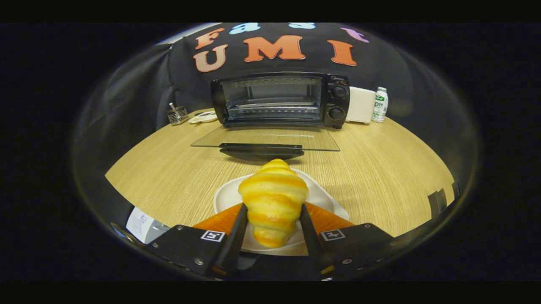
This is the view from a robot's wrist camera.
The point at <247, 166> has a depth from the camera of 237 millimetres.
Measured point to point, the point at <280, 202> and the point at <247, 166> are 135 millimetres apart.
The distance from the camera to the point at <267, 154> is 215 millimetres.
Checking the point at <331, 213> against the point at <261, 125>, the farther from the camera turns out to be the point at <261, 125>.
